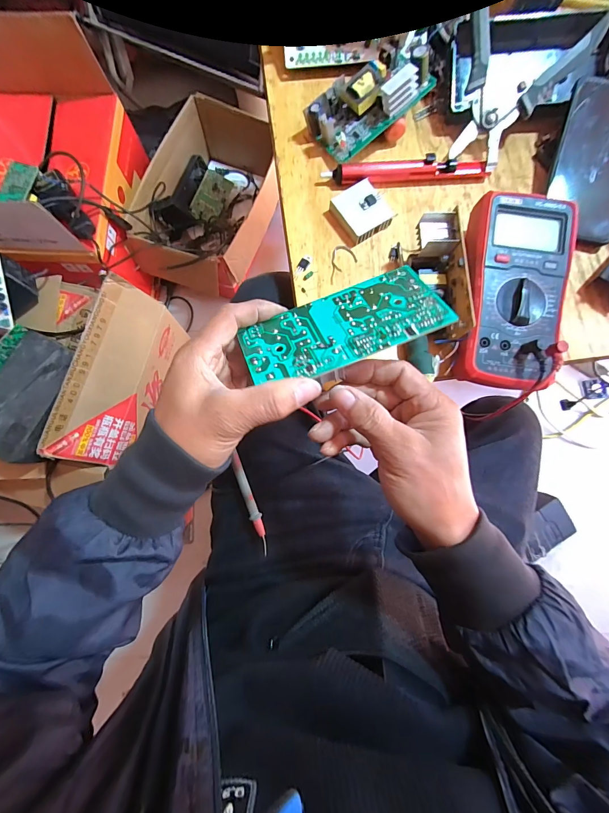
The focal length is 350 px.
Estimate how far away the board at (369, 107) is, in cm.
37.4
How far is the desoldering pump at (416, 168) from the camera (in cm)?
38.4
